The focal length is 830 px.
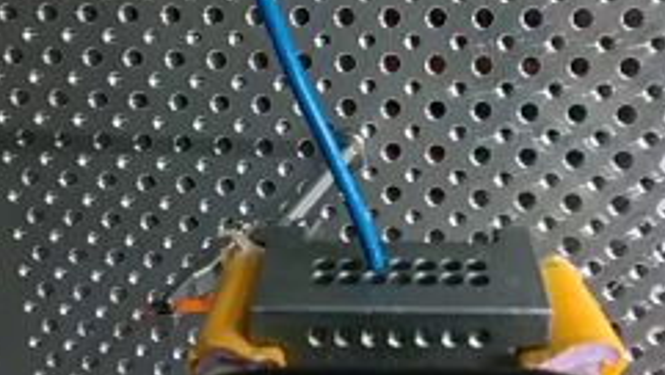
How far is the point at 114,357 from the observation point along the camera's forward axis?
44.0 cm

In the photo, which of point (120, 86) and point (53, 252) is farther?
point (53, 252)

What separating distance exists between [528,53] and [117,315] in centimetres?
24.3

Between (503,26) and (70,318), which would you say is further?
(70,318)

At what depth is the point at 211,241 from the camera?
407 mm

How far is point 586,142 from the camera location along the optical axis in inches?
13.69

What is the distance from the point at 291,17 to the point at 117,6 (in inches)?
3.19

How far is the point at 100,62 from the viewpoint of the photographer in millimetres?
393

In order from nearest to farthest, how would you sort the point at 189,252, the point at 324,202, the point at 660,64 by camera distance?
the point at 660,64 → the point at 324,202 → the point at 189,252

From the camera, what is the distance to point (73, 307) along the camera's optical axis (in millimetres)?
437

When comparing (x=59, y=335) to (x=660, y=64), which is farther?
(x=59, y=335)

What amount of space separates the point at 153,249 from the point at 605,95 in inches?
8.91

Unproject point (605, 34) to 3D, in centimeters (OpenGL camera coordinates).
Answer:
(11.2, 6.3, -33.3)

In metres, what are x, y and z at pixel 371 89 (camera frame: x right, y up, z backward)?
(0.017, 0.044, -0.368)

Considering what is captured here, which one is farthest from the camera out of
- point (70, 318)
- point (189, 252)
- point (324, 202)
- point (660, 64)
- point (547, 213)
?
point (70, 318)

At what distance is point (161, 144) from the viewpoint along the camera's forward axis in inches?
15.63

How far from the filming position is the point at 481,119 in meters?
0.357

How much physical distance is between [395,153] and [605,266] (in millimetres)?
106

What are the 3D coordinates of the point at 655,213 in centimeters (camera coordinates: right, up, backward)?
(13.9, -1.1, -35.0)

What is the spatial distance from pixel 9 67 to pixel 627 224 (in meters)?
0.294

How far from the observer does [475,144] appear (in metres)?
0.360

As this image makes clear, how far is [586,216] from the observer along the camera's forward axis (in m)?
0.357

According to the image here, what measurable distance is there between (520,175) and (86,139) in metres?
0.205
